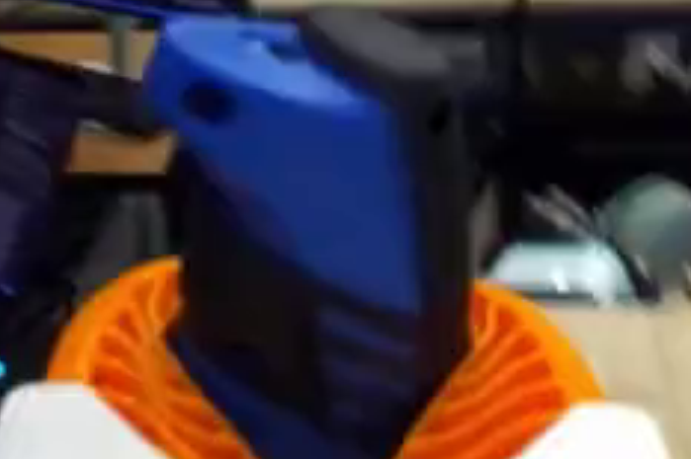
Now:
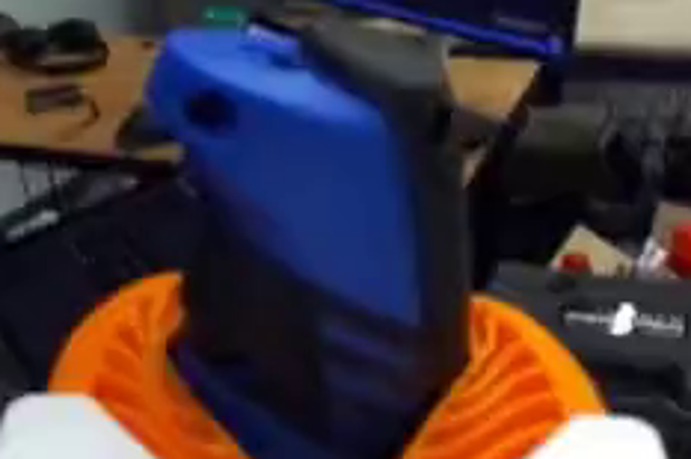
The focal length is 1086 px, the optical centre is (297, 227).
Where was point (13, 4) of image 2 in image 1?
out of view
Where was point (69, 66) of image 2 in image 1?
out of view
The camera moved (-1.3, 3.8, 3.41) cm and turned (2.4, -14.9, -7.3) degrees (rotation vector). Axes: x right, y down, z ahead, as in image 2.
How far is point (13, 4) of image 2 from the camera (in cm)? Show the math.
In image 1: out of view, so can't triangulate
Depth ≈ 344.7 cm
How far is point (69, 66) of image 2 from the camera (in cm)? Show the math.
In image 1: out of view, so can't triangulate
Depth ≈ 222.9 cm
